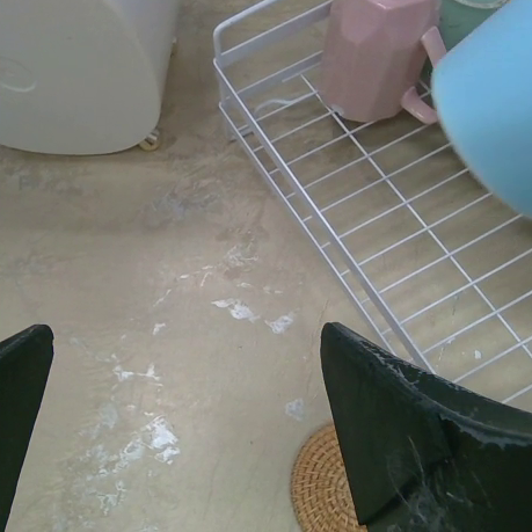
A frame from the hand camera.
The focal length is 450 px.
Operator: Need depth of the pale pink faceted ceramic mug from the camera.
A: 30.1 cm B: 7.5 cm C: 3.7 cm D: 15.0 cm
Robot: A: 30.1 cm
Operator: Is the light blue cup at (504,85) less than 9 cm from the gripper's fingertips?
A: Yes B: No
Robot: B: No
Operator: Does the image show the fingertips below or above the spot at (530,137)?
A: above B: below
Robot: B: below
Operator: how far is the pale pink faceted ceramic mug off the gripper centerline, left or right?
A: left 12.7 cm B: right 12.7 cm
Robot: B: right 12.7 cm
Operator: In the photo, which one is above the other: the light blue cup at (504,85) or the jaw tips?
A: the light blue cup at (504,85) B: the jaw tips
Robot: A: the light blue cup at (504,85)
